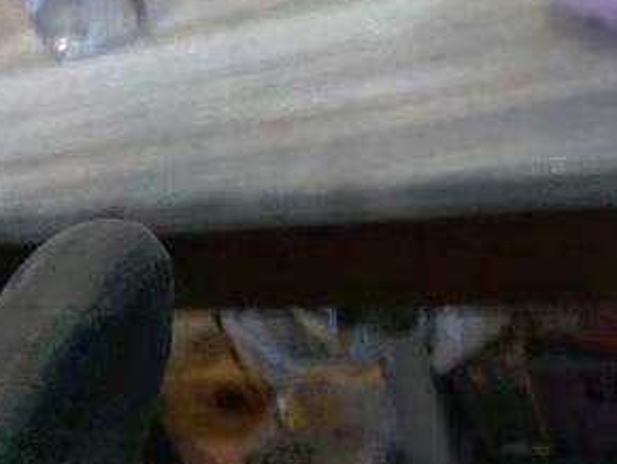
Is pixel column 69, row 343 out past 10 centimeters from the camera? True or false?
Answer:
false
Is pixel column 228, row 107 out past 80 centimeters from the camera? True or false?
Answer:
false
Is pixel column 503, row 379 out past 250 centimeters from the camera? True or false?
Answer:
false
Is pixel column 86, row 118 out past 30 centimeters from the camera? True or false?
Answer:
true
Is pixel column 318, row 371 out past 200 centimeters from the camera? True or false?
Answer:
false
